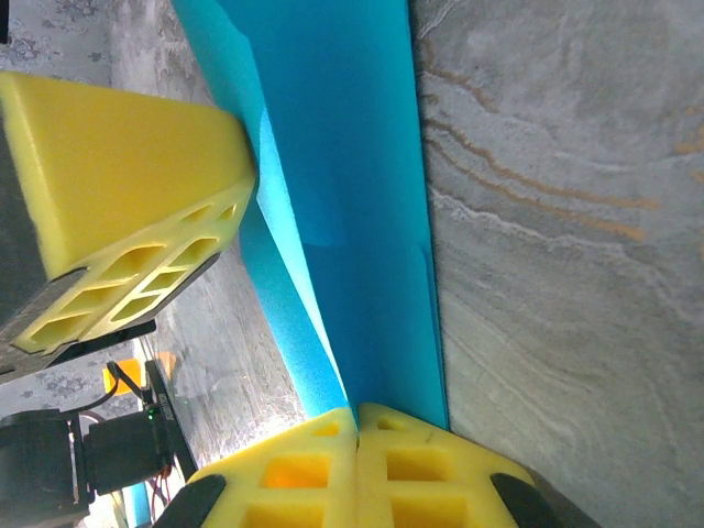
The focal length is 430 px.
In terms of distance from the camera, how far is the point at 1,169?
71mm

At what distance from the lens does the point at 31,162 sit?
0.227 ft

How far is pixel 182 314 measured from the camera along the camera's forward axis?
29.8 cm

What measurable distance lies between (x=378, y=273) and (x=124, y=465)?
39.2 centimetres

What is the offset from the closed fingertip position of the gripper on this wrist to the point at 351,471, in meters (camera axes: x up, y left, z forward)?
(0.004, 0.001, -0.028)

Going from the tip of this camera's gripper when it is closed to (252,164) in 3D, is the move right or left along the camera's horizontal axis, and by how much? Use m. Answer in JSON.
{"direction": "left", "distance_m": 0.022}

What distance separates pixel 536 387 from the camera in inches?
2.54

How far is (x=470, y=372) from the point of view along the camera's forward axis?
0.076m

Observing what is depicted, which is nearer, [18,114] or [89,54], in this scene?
[18,114]

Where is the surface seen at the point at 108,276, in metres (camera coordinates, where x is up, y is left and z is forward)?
(-0.002, 0.048, 0.083)

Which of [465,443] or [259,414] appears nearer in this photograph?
[465,443]

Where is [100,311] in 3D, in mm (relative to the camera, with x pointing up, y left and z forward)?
(-11, 56, 95)

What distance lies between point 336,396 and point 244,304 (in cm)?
8.0

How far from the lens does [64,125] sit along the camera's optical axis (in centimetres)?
7.1

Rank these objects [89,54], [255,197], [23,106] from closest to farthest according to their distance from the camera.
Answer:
[23,106] → [255,197] → [89,54]

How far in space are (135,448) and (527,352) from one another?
16.04 inches

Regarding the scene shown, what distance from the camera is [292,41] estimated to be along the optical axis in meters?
0.075

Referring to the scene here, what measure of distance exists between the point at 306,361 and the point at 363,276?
5.2cm

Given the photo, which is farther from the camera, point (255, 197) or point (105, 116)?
point (255, 197)

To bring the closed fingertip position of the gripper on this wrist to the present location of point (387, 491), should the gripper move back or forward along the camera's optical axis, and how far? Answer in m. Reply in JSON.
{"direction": "back", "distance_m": 0.034}

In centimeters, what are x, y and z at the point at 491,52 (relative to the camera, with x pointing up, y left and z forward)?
(3.2, -2.1, 6.4)

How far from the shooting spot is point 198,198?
0.079 m

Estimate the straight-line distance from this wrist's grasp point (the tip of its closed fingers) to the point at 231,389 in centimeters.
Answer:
13.5

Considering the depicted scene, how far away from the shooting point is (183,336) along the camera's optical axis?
0.307 metres

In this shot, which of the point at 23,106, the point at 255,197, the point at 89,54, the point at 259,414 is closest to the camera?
the point at 23,106

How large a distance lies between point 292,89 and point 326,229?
0.025 m

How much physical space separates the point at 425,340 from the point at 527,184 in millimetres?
34
